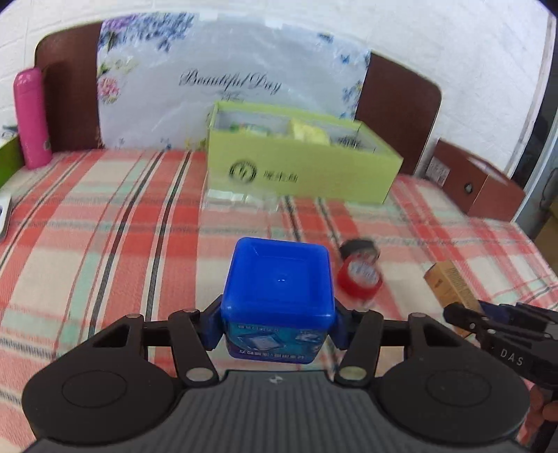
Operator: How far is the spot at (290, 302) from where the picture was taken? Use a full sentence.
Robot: In camera coordinates, the spot at (290, 302) has a depth of 4.2 in.
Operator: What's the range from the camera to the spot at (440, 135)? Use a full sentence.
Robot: The distance between the lens and the spot at (440, 135) is 20.6 in.
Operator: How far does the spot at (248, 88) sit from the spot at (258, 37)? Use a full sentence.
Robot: Taking depth into account, the spot at (258, 37) and the spot at (248, 88) are 3.7 in apart.
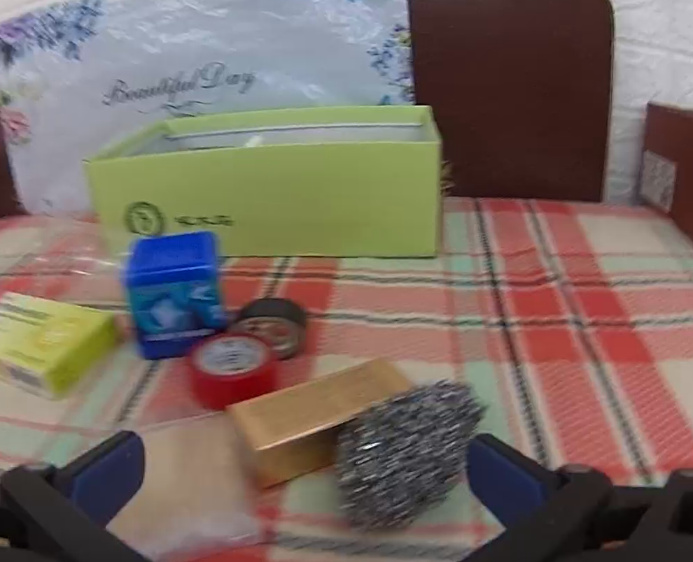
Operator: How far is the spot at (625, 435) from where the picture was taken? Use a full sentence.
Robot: In camera coordinates, the spot at (625, 435) has a depth of 8.7 in.
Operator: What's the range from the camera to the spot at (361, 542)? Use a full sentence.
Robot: The distance between the lens and the spot at (361, 542) is 7.0 in.
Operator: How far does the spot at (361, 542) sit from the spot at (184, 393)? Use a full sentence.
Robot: Taking depth into account, the spot at (184, 393) and the spot at (361, 542) are 5.0 in apart.
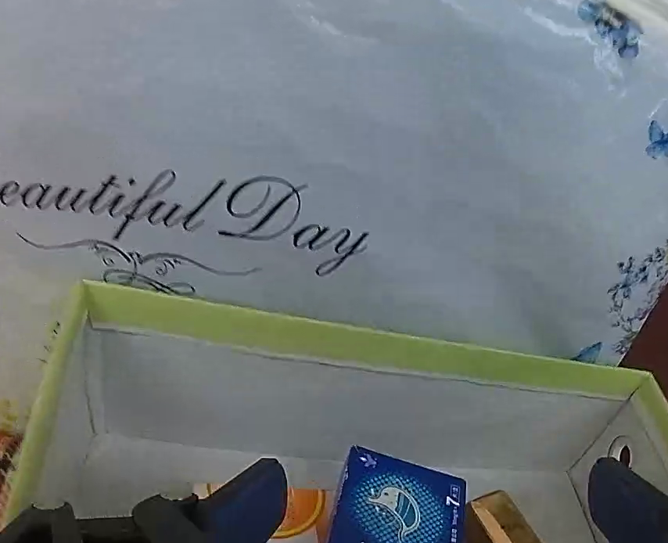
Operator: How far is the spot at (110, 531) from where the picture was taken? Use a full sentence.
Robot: In camera coordinates, the spot at (110, 531) has a depth of 3.6 in.
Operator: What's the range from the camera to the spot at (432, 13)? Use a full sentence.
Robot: The distance between the lens and the spot at (432, 13) is 6.9 in.
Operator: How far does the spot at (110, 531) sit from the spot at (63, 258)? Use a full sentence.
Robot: Taking depth into account, the spot at (63, 258) and the spot at (110, 531) are 5.6 in apart.
